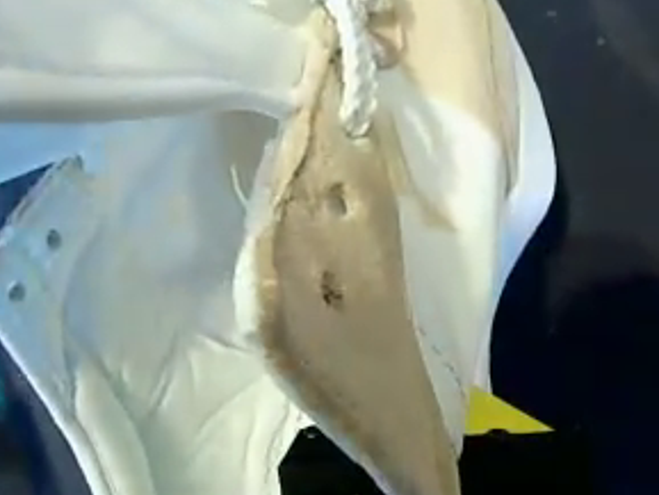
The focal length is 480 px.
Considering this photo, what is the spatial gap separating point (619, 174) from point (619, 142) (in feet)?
0.045

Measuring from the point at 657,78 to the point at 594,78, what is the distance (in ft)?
0.093

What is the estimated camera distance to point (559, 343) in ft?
0.543

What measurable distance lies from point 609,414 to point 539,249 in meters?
0.071

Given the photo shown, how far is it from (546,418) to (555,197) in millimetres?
88

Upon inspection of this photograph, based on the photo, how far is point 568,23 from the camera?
17.7 centimetres

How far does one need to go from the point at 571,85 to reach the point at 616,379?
12.3cm

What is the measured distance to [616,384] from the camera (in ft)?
0.499

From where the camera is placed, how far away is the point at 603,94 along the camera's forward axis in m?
0.167

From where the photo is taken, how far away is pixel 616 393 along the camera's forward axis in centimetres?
15.2

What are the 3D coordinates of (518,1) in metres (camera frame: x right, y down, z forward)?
(0.084, -0.115, 0.190)

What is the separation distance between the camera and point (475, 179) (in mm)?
90

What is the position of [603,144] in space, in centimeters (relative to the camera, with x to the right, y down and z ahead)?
(10.7, -4.0, 16.5)

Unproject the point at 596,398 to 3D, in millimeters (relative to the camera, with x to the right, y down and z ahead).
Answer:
(97, 60, 155)

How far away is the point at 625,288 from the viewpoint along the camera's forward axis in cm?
15.5

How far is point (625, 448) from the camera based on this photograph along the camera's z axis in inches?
5.76

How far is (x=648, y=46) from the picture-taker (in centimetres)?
15.8
